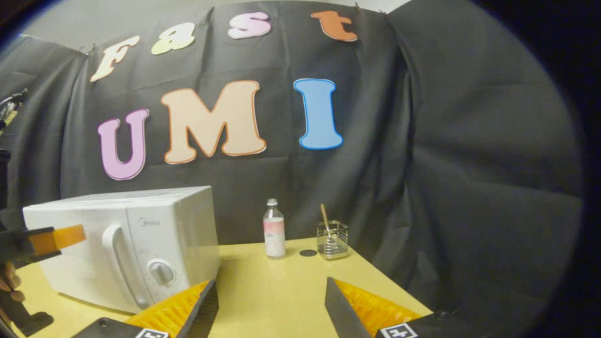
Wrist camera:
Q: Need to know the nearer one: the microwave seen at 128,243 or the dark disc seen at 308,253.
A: the microwave
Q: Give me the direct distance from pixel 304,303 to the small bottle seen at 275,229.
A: 10.4in
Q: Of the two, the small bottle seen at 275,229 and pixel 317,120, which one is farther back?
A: pixel 317,120
